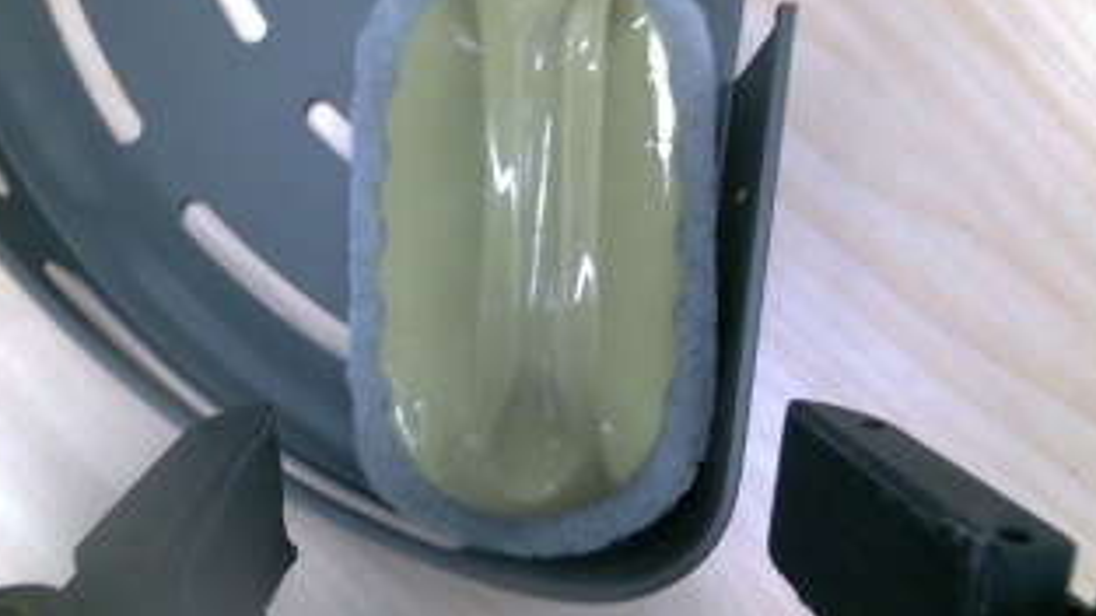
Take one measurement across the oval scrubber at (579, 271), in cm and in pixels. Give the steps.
True size ≈ 7.7 cm
Edge pixels: (351, 271), (712, 271)
Size in the image = 712 - 351 = 361 px
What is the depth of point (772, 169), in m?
0.149
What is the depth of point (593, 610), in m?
0.190
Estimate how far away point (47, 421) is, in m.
0.195
